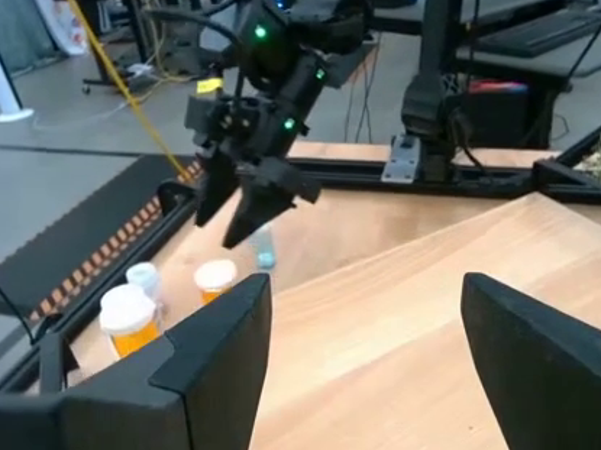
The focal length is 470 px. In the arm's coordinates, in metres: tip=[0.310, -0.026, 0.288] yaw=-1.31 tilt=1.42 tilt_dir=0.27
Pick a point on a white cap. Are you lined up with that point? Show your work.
White cap: pixel (216, 274)
Going straight down, the gripper lands: below the picture
Error right in the picture ≈ -0.140 m
Error up in the picture ≈ 0.316 m
Picture right, in the arm's axes = (cos(yaw), sin(yaw)) = (cos(-1.31), sin(-1.31)) = (0.258, -0.966)
Picture up, in the arm's axes = (-sin(yaw), cos(yaw)) = (0.966, 0.258)
Move = error right * picture right + error up * picture up = -0.140 * (0.258, -0.966) + 0.316 * (0.966, 0.258) = (0.269, 0.217) m
Target = tip + move = (0.310, -0.026) + (0.269, 0.217) = (0.579, 0.191) m
Distance to move = sqrt(0.269^2 + 0.217^2) = 0.346 m
Lined up (within 0.02 m)? 0.346 >= 0.02, so no
